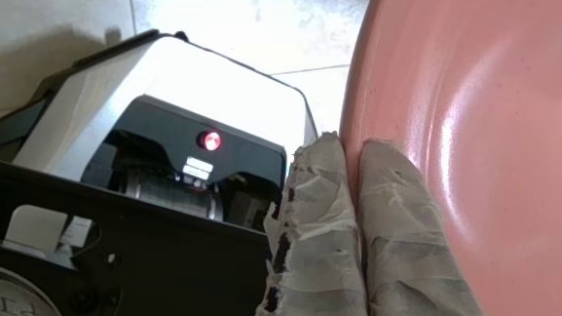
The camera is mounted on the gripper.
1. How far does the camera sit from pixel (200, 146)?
about 92.4 cm
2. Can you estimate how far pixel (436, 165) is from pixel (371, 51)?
about 4.4 cm
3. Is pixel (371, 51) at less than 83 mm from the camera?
no
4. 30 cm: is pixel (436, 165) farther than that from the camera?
no
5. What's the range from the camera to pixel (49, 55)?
about 104.3 cm
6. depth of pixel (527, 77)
about 18.1 cm
